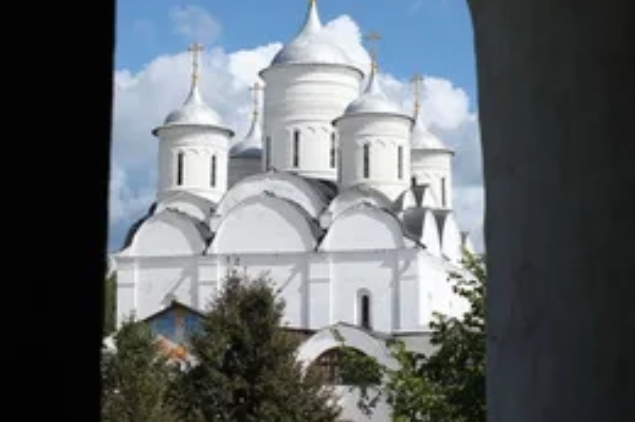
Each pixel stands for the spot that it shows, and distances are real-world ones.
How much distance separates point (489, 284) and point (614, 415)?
0.96 m

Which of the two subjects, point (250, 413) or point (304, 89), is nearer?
point (250, 413)

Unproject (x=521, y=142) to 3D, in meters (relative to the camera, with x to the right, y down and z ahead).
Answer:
(0.52, -0.17, 3.32)

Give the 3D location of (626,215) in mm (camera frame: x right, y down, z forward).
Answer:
(621, 10, 2628)

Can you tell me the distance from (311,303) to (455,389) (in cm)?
2724

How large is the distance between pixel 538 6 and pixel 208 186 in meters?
45.0

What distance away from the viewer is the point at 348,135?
45.7 m

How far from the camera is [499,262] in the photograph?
138 inches

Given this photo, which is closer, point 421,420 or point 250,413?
point 421,420

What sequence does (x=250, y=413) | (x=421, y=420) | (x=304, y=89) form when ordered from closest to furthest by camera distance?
1. (x=421, y=420)
2. (x=250, y=413)
3. (x=304, y=89)

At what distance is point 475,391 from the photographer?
667 inches

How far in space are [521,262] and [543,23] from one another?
608 mm

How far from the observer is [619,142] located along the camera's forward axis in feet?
8.78

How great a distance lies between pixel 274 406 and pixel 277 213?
19.1m

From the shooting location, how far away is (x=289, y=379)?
87.1ft

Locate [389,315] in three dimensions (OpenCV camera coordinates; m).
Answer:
(2.40, 3.50, 43.82)

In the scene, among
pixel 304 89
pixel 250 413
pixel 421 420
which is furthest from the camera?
pixel 304 89

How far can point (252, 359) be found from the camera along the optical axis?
26586 millimetres

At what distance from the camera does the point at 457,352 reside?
58.7 feet

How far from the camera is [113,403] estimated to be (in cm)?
2318

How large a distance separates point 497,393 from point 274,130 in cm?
4493

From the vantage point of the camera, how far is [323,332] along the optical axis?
39124 millimetres
